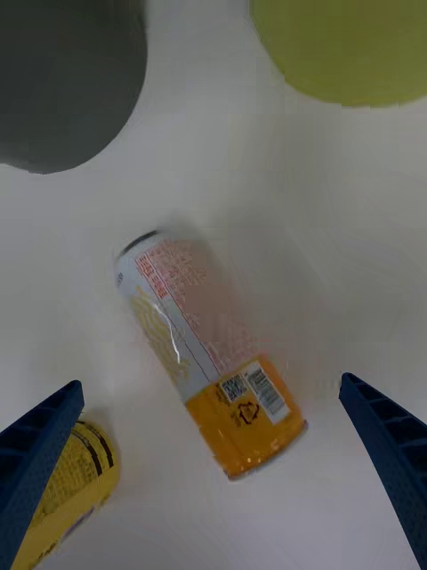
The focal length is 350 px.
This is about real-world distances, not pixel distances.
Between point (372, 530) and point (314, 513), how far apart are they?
31mm

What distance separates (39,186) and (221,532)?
28.0 cm

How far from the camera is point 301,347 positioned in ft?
0.692

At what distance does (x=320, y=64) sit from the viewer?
0.186 meters

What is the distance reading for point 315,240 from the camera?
212 millimetres

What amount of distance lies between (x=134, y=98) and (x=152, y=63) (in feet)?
0.096

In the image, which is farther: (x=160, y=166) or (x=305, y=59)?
(x=160, y=166)

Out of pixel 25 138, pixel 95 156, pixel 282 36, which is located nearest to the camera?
pixel 282 36

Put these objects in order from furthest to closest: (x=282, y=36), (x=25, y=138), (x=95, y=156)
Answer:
(x=95, y=156) > (x=25, y=138) > (x=282, y=36)

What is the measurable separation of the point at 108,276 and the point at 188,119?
12.4 cm

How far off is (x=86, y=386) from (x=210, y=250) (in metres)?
0.132

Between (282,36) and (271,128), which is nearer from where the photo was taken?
(282,36)

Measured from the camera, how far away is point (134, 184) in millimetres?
250

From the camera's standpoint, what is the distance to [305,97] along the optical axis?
0.219 m

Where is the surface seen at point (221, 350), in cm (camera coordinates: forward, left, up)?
(17.5, -0.5, -3.2)

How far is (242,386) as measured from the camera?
6.70 inches

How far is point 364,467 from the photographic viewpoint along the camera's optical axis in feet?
0.647

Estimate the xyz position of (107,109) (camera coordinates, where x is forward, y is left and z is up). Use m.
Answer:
(0.236, 0.072, 0.120)

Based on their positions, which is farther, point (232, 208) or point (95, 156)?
point (95, 156)

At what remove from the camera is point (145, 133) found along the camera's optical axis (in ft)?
0.821

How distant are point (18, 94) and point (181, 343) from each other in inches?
6.30

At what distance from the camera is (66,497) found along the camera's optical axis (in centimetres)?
18.6

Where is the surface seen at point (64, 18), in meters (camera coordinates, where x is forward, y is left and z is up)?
(0.177, 0.075, 0.137)
